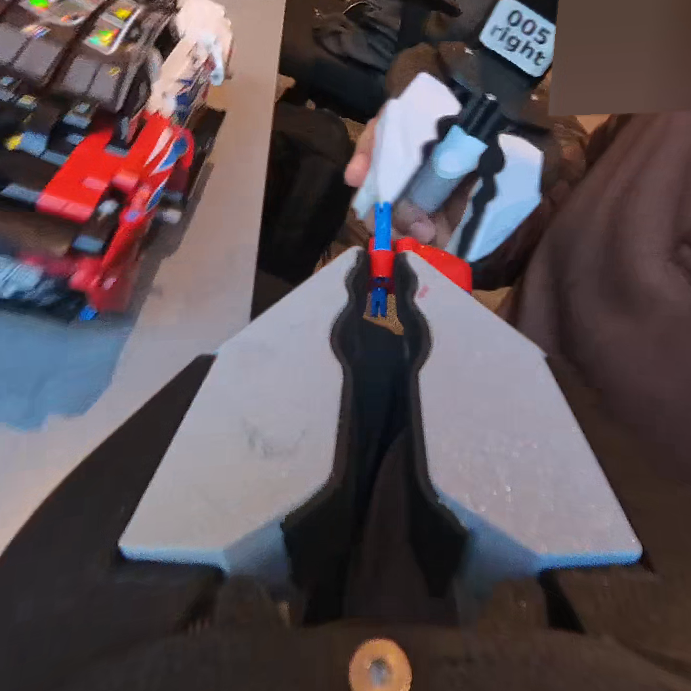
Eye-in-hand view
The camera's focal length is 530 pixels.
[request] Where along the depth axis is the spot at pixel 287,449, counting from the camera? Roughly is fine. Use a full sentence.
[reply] Relative to the camera, the spot at pixel 287,449 sits at a depth of 8 cm.
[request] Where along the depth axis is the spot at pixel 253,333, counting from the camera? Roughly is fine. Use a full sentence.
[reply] Relative to the camera, the spot at pixel 253,333 sits at a depth of 10 cm.
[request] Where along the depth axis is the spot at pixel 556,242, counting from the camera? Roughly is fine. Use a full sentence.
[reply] Relative to the camera, the spot at pixel 556,242 sits at a depth of 31 cm.
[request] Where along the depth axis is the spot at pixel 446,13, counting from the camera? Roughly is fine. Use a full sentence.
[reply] Relative to the camera, the spot at pixel 446,13 sits at a depth of 97 cm.
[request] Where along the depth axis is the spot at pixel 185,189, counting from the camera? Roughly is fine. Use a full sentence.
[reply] Relative to the camera, the spot at pixel 185,189 sits at a depth of 27 cm.
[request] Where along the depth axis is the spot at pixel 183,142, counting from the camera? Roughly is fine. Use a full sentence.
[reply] Relative to the camera, the spot at pixel 183,142 sits at a depth of 25 cm.
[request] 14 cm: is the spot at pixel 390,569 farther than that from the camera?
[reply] yes
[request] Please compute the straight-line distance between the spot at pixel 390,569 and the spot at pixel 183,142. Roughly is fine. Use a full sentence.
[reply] The real-world distance between the spot at pixel 390,569 and the spot at pixel 183,142 is approximately 23 cm.
